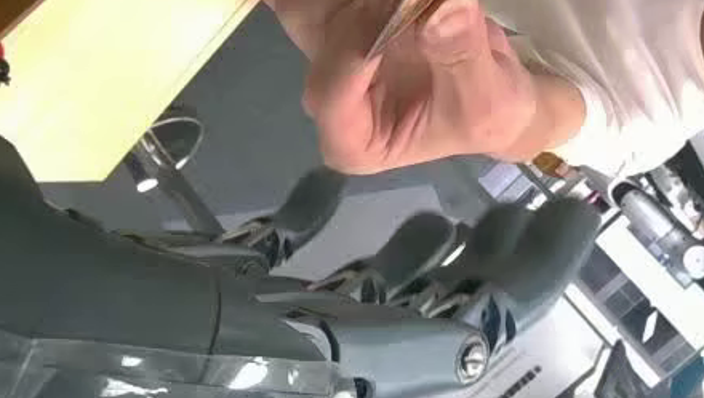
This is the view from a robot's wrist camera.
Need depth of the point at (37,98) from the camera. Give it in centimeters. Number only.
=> 56.7
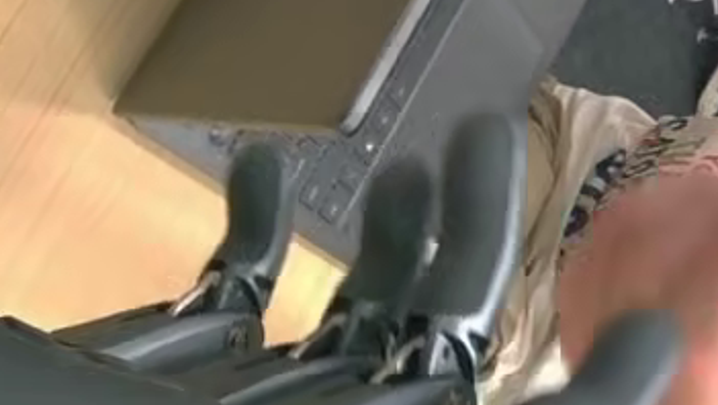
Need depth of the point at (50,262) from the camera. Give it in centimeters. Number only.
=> 41.9
